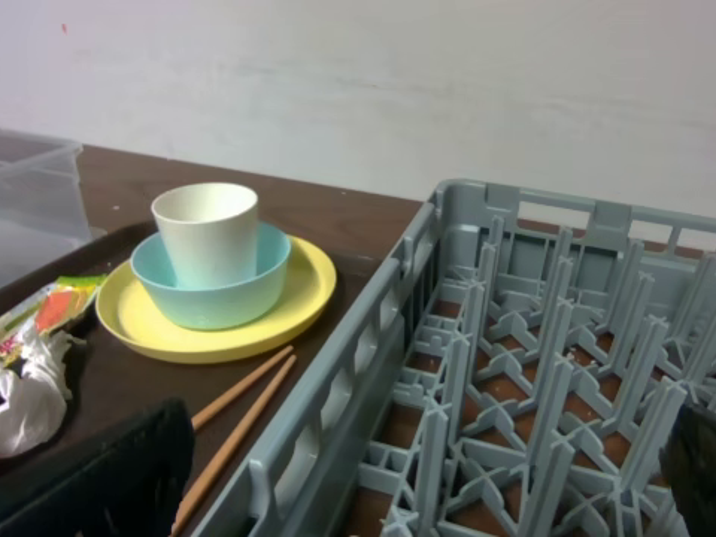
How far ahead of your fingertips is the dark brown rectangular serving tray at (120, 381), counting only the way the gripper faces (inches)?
7.6
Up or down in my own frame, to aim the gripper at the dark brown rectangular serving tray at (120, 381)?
down
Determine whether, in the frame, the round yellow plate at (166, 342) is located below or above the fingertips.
above
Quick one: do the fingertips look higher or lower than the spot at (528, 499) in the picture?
higher
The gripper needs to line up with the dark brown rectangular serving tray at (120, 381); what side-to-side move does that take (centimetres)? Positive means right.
-20.9
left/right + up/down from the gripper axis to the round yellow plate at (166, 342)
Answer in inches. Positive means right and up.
-7.5, -4.9
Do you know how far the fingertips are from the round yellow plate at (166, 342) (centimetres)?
32.0
